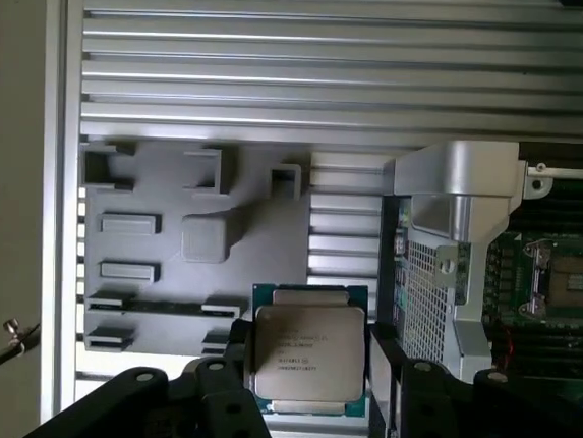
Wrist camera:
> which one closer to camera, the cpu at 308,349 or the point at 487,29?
The cpu at 308,349
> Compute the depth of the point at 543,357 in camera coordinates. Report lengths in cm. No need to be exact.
37 centimetres
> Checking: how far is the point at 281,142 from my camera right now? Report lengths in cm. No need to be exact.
38 centimetres
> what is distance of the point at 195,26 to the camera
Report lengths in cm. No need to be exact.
37 centimetres
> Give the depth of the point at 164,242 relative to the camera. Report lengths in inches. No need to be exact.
15 inches
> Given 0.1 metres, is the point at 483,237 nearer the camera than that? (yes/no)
No
